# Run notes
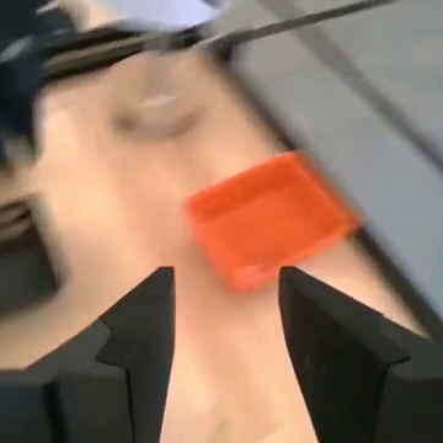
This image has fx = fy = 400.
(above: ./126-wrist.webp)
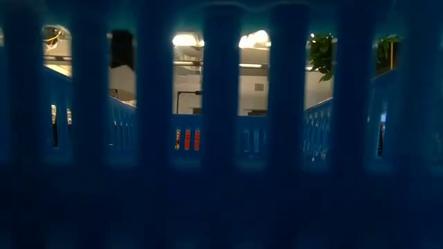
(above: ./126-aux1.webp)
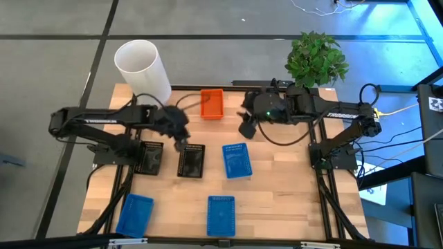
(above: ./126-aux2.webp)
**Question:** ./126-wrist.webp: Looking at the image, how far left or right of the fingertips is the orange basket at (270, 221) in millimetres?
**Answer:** 80 mm right

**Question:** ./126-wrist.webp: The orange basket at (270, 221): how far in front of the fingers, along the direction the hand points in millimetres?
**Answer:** 367 mm

